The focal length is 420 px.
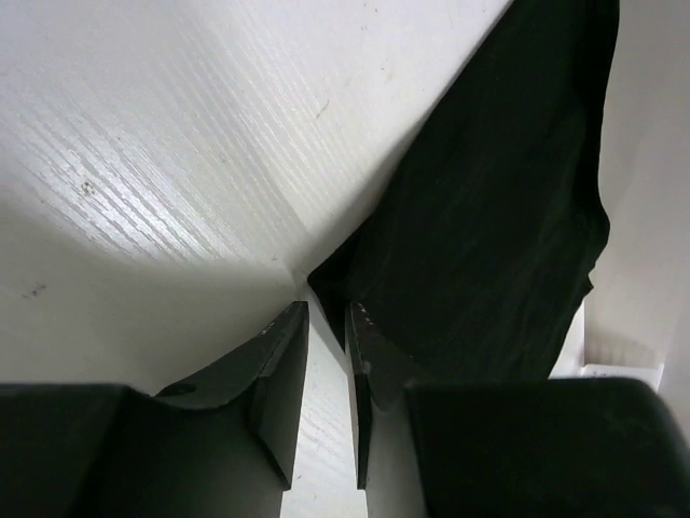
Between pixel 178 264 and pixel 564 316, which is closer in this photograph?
pixel 178 264

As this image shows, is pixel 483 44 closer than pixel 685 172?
Yes

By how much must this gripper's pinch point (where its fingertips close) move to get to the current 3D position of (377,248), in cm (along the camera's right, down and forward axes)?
(2.1, -2.3, 2.1)

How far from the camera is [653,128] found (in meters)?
0.378

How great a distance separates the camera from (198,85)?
0.354ft

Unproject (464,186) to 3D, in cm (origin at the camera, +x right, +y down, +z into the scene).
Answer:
(6.6, -4.1, 21.8)

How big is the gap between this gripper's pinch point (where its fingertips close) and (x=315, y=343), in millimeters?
22

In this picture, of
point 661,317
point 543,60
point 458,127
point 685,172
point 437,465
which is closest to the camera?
point 437,465

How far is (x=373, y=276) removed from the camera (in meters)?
0.172

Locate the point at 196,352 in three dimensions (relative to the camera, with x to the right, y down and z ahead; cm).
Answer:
(-4.2, 2.6, 12.5)

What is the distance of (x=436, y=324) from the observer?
225 millimetres

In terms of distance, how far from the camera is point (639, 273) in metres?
0.529

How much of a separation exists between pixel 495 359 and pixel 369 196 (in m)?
0.198

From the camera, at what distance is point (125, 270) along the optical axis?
104 millimetres

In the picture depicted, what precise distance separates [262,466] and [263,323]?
7.9 centimetres

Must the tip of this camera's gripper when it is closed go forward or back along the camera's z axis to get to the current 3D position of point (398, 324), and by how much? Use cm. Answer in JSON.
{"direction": "forward", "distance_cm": 4.6}

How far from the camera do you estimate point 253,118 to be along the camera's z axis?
4.82 inches

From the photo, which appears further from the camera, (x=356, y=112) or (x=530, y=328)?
(x=530, y=328)

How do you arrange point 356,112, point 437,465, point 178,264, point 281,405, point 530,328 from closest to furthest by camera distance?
point 437,465
point 281,405
point 178,264
point 356,112
point 530,328

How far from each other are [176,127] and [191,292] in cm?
4.5

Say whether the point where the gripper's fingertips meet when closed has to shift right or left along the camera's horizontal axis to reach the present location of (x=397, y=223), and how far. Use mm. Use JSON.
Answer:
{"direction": "right", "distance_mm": 30}

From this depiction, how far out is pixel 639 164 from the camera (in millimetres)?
413

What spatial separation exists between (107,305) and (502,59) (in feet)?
0.732

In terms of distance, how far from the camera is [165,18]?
0.098 metres

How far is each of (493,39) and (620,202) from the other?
34.2cm

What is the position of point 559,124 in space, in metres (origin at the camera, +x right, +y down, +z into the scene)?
(0.161, -0.102, 0.303)

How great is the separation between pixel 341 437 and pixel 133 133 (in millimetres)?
155
